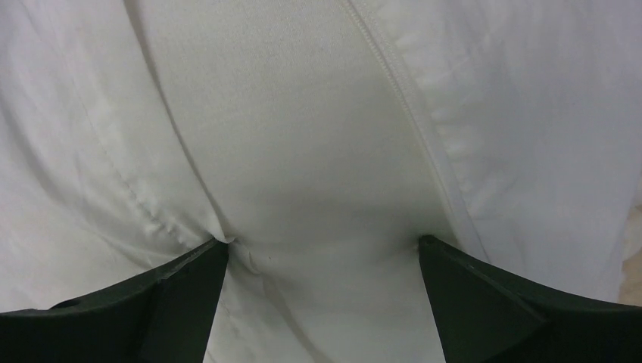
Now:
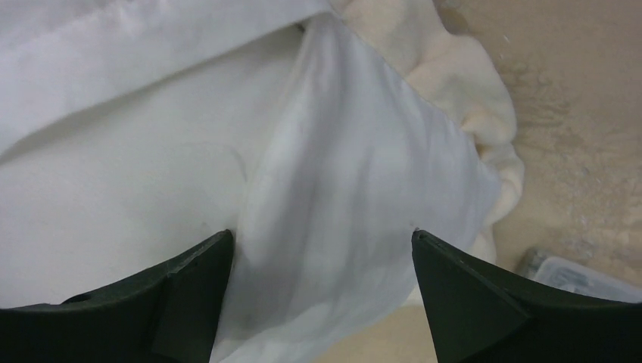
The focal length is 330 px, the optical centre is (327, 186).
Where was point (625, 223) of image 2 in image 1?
hidden
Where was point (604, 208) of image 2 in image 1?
hidden
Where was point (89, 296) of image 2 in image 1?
on the gripper
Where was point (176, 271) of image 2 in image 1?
on the gripper
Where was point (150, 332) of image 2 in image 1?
on the gripper
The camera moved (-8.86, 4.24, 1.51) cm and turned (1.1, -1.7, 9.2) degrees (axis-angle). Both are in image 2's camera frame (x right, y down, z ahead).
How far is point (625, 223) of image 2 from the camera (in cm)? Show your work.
In image 1: hidden, so can't triangulate
Depth ≈ 26.4 cm
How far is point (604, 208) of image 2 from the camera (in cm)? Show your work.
In image 1: hidden, so can't triangulate
Depth ≈ 26.3 cm
